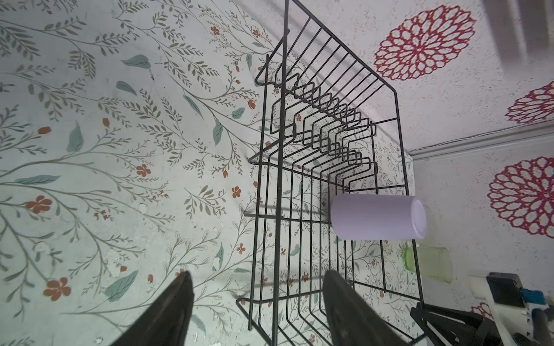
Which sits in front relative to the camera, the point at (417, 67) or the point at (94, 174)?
point at (94, 174)
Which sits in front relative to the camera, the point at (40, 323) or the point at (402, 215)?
point at (40, 323)
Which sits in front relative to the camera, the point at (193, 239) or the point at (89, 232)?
point at (89, 232)
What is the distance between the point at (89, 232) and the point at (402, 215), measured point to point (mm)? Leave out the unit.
401
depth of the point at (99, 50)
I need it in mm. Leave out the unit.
231
